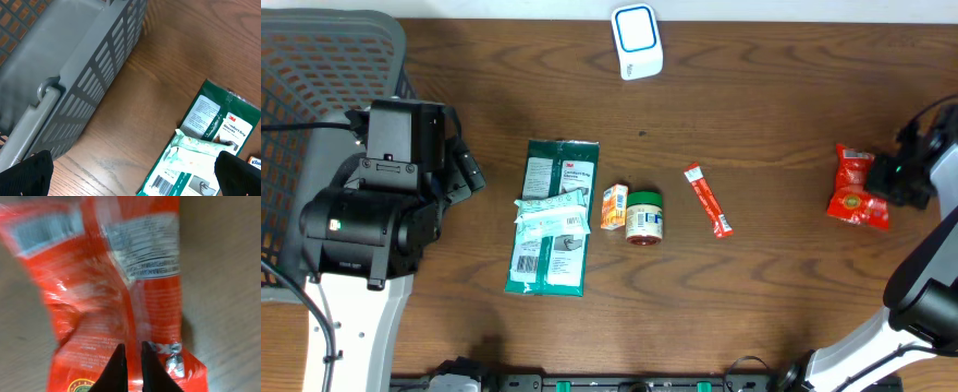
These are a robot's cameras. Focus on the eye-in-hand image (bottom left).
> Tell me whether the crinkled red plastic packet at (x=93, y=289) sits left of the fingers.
yes
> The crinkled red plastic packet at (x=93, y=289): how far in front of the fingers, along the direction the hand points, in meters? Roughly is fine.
0.04
